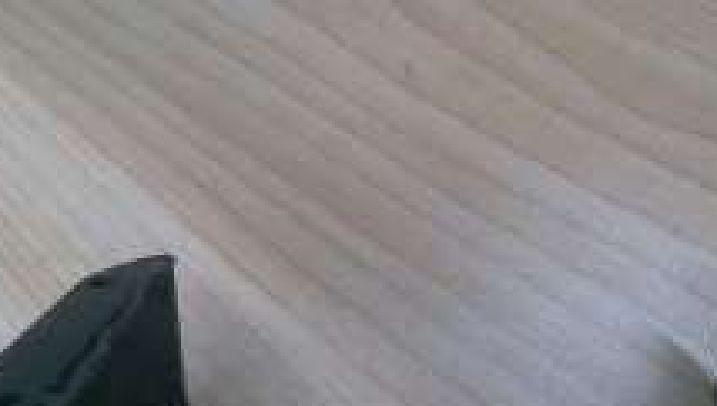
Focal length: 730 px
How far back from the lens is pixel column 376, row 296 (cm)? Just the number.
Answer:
11
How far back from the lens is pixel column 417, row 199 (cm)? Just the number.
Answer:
12
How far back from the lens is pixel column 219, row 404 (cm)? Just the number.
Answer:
10
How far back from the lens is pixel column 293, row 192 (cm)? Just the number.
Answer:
12
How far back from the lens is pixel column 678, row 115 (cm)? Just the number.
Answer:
13
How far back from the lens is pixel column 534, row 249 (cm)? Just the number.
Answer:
11
